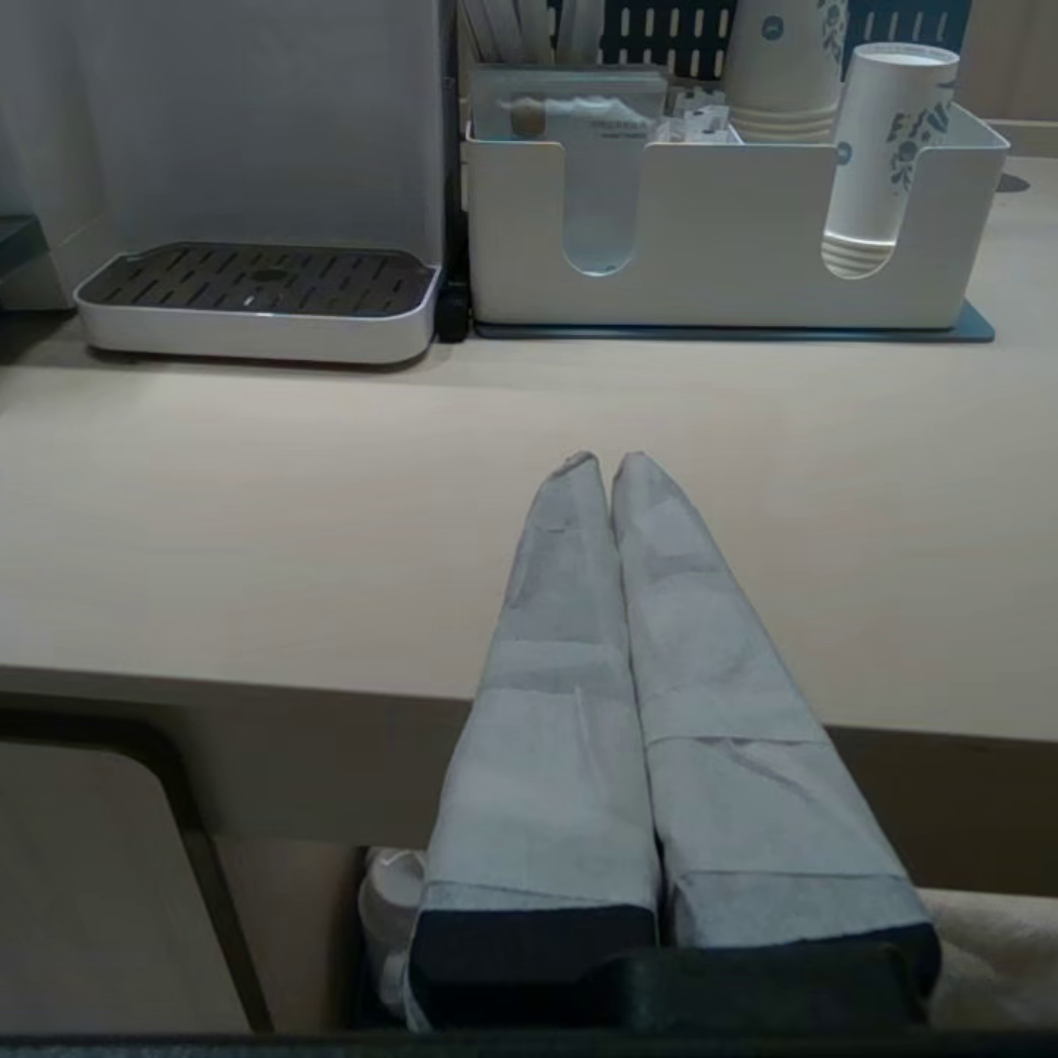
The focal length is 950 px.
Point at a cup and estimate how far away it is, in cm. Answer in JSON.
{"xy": [900, 93], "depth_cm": 48.0}
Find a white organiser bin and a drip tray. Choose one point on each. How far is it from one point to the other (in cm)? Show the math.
White organiser bin: at (723, 269), depth ≈ 52.2 cm
Drip tray: at (188, 299), depth ≈ 50.8 cm
Difference in the image plane ≈ 29.0 cm
Depth difference = 52.2 - 50.8 = 1.4 cm
Straight-line distance = √(difference in the image plane² + depth difference²) = √(29.0² + 1.4²) = 29.0 cm
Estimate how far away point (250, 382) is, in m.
0.496
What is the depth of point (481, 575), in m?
0.375
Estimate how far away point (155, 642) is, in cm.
34.1
